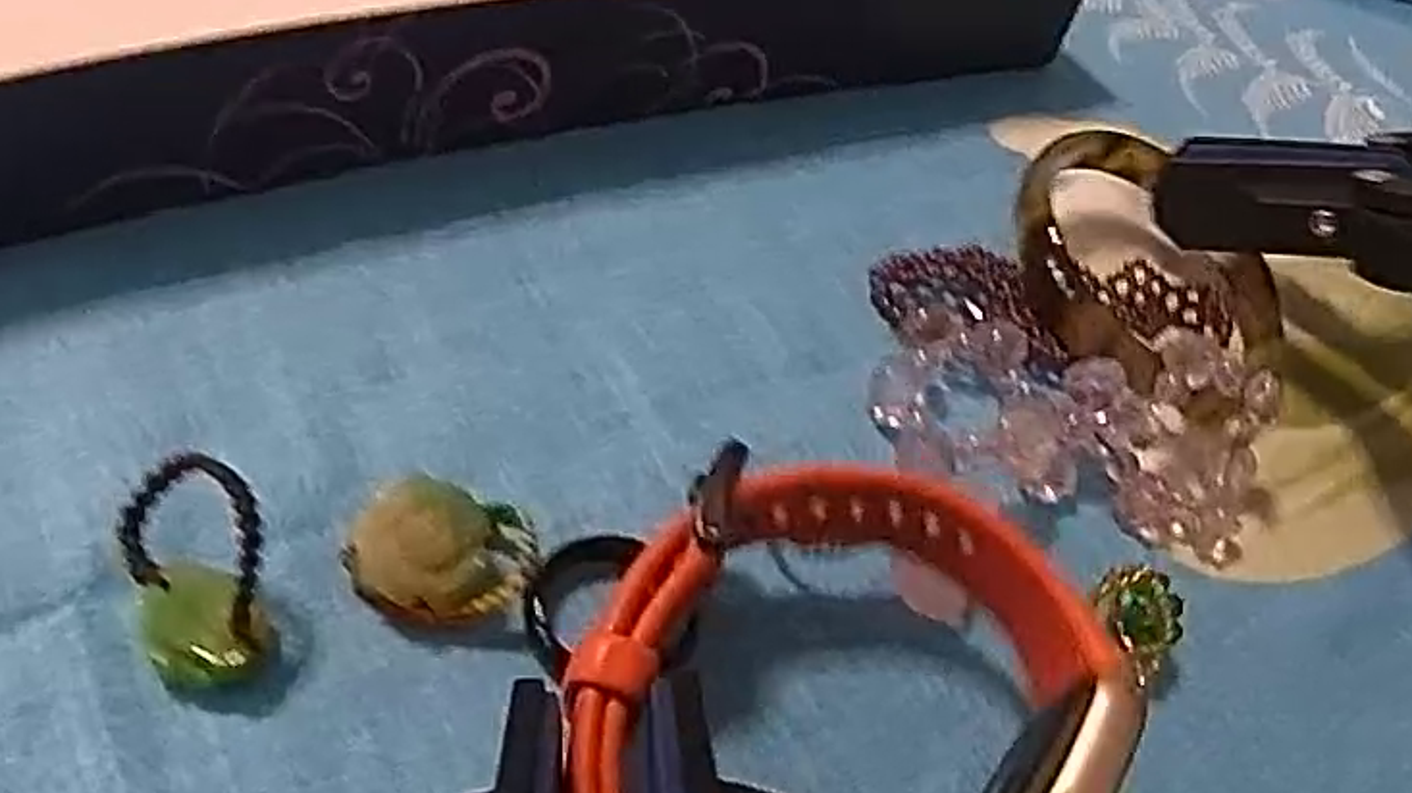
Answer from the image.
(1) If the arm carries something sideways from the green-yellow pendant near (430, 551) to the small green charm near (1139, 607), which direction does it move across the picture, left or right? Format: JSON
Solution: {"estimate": "right"}
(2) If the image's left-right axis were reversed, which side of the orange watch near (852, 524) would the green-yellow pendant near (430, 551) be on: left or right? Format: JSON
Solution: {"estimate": "right"}
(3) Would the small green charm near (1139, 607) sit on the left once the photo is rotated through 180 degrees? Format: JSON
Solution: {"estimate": "yes"}
